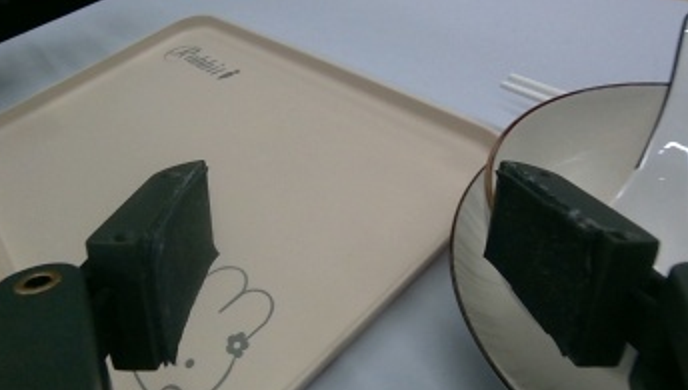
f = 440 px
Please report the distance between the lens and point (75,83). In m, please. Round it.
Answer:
It's roughly 0.41 m from the lens.
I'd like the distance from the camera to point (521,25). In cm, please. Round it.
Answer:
Roughly 36 cm from the viewpoint.
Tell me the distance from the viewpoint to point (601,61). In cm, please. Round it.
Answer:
31 cm from the camera.
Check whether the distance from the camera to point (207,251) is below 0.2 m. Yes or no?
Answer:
yes
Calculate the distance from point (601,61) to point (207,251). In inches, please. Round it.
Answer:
Close to 13 in.
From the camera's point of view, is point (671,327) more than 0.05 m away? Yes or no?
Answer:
yes
